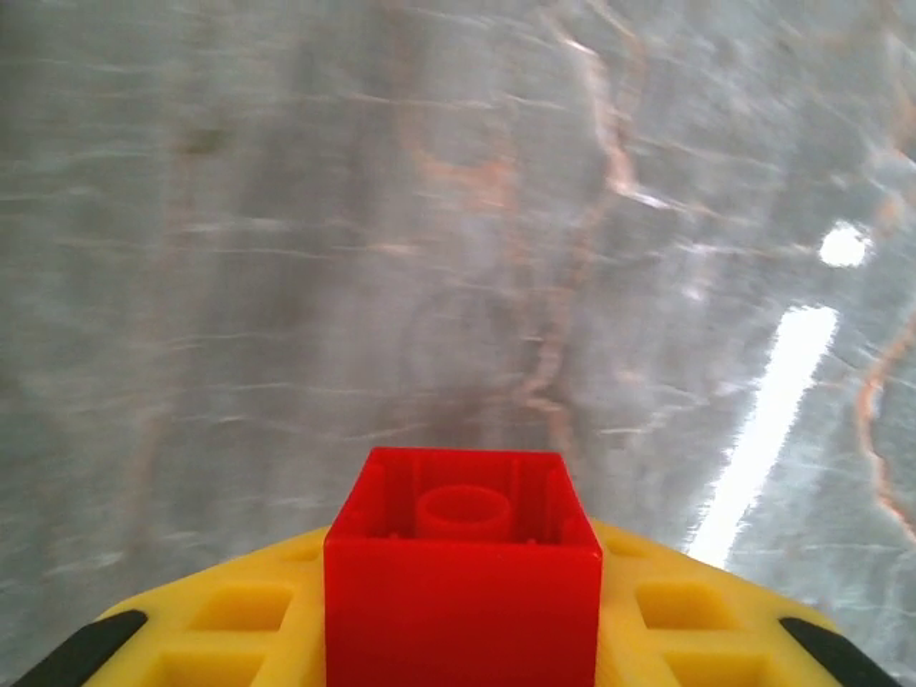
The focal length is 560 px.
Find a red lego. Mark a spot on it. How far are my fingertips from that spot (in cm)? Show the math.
Where the fingertips would meet: at (458, 553), depth ≈ 9.4 cm
Red lego: at (463, 554), depth ≈ 5.8 cm
Ahead = object depth − fingertip depth = 5.8 − 9.4 = -3.6 cm
Right of the fingertips ≈ 0.0 cm
Down from the fingertips ≈ -1.3 cm
Straight-line distance = √(ahead² + right² + down²) = √((-3.6)² + 0.0² + (-1.3)²) = 3.8 cm
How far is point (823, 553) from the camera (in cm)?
11.5
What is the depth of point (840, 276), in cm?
11.1
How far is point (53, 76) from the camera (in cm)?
12.8
